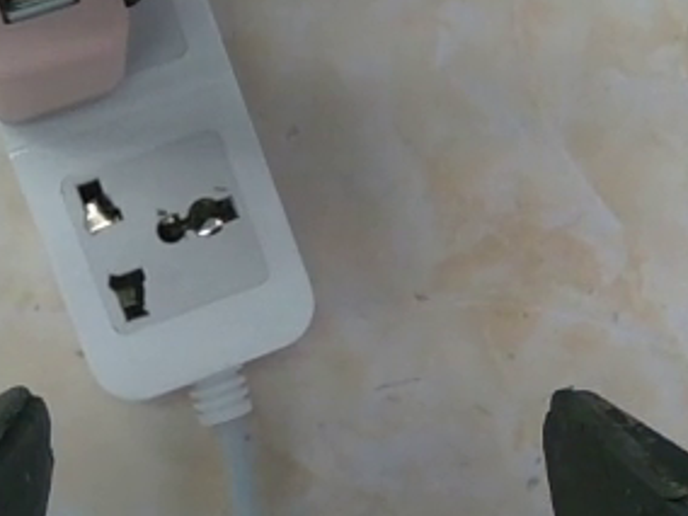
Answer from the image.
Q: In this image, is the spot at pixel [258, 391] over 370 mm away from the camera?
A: nope
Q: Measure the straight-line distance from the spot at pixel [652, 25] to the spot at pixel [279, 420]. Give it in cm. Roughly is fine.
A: ~14 cm
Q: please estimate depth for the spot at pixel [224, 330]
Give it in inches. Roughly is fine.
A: ~8 in
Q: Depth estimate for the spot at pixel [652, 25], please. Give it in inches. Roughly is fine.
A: ~11 in
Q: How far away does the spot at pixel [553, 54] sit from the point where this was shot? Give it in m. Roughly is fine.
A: ~0.27 m
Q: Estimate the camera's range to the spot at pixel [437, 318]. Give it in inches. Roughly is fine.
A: ~10 in
